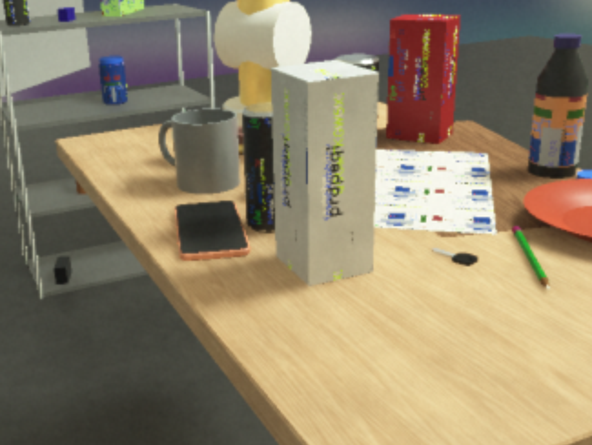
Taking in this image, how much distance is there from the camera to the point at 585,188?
890mm

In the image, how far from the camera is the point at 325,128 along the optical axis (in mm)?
652

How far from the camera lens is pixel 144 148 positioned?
1.144 metres

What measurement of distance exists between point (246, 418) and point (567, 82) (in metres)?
1.088

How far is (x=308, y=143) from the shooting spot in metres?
0.649

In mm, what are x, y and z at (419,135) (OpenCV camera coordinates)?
(182, -128, 1134)

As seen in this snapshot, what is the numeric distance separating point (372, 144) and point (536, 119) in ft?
1.227

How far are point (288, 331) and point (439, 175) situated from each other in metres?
0.439

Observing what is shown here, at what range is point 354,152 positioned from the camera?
67.2 centimetres

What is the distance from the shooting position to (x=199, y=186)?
94.0cm

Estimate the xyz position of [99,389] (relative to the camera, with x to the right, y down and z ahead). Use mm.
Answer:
(-487, 414, 1820)

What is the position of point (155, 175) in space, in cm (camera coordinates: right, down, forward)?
(-19.2, -6.4, 101.7)

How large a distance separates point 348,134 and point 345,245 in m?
0.105

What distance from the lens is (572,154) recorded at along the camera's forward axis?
965 mm

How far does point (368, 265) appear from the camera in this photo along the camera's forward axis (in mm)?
722

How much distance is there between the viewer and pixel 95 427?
167.9cm

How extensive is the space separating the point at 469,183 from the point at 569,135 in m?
0.130
